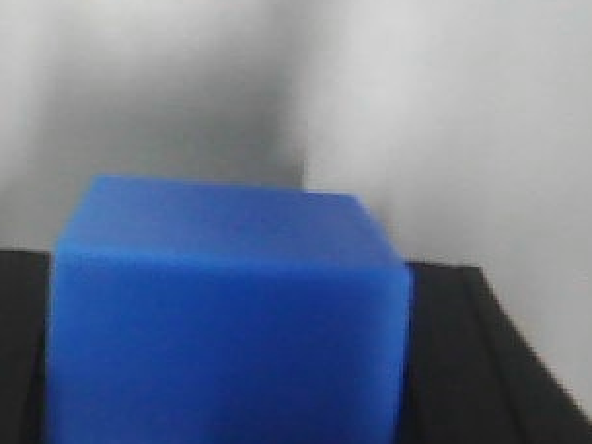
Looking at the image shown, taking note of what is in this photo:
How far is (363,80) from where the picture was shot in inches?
6.26

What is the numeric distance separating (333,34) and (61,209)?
0.053 metres

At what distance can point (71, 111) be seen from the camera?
0.498 ft

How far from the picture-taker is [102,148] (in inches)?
6.06

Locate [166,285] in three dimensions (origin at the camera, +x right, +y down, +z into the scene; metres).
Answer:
(-0.013, 0.006, 0.096)

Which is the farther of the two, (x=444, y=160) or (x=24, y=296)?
(x=444, y=160)

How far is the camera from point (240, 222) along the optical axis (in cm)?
11.2

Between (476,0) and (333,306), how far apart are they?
80 millimetres

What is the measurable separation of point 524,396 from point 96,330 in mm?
42

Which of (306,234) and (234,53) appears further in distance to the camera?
(234,53)

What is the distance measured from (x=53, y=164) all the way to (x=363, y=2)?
5.7 cm

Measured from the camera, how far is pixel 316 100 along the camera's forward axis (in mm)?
158

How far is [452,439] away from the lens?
0.300 feet

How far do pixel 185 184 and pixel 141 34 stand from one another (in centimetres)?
3.4

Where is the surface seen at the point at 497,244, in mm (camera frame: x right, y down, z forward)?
(33, 3, 169)

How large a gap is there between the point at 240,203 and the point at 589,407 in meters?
0.086

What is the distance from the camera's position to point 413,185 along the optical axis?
0.164 meters

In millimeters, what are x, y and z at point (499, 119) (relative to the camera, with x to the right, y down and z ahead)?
(33, -17, 164)

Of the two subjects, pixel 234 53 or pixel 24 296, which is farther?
pixel 234 53

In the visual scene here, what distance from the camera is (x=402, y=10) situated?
15.8cm

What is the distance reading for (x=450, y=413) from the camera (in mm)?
95
